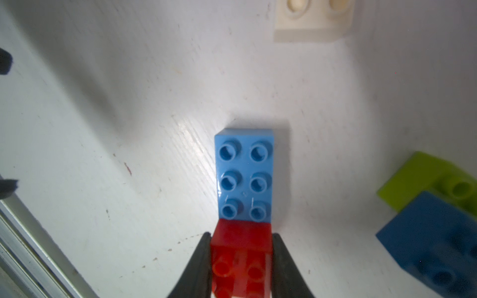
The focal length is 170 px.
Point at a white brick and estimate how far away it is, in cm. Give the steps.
Pixel: (312, 23)
Opposite edges: (274, 21), (352, 21)
Size in pixels = 352 - 274 = 78 px
Physical size: about 3.3 cm
Depth = focal length * physical size / size in pixels = 170 * 3.3 / 78 = 7.2 cm
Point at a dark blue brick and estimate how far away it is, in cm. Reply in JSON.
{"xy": [433, 240], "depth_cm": 6.7}
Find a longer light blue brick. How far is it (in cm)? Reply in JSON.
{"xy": [245, 175], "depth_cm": 8.3}
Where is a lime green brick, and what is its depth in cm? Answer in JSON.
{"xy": [423, 178], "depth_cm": 7.7}
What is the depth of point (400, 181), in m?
0.08
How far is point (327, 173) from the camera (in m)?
0.09
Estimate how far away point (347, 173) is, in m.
0.09
